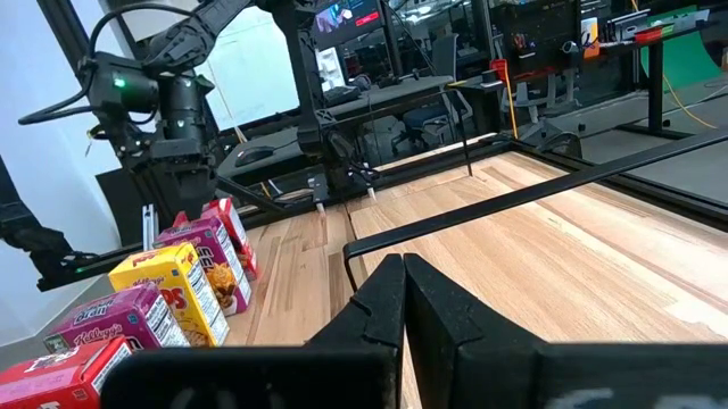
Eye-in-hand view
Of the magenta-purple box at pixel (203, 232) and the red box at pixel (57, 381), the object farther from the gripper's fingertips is the magenta-purple box.
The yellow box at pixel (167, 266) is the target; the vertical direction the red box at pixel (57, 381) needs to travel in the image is up.
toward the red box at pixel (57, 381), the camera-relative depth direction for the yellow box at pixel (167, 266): closer
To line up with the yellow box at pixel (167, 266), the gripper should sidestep left.
